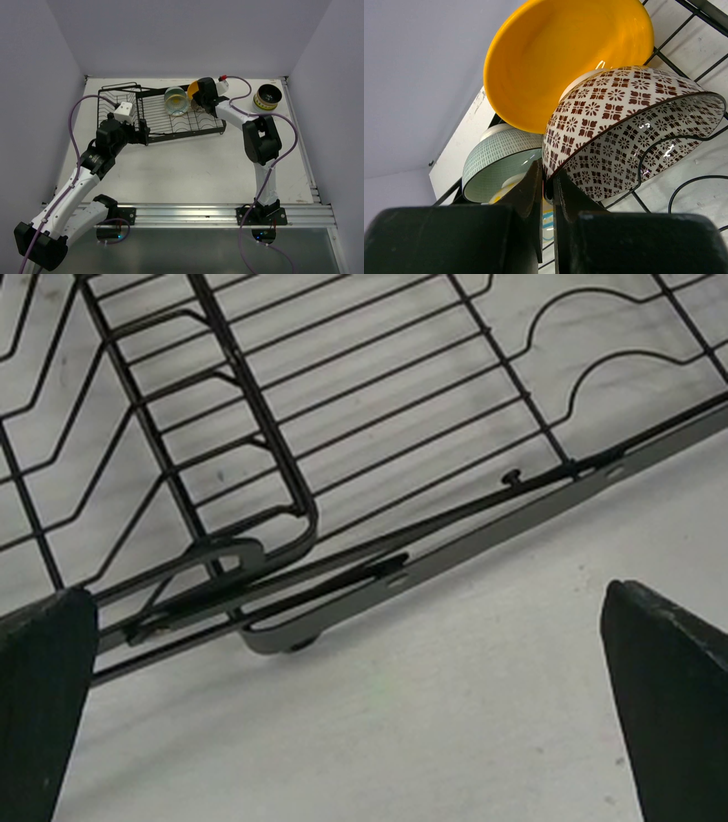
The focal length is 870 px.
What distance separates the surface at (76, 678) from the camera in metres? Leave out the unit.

0.14

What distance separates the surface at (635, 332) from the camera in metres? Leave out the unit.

0.40

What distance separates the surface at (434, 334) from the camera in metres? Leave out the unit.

0.39

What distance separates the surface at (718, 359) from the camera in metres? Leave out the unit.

0.40

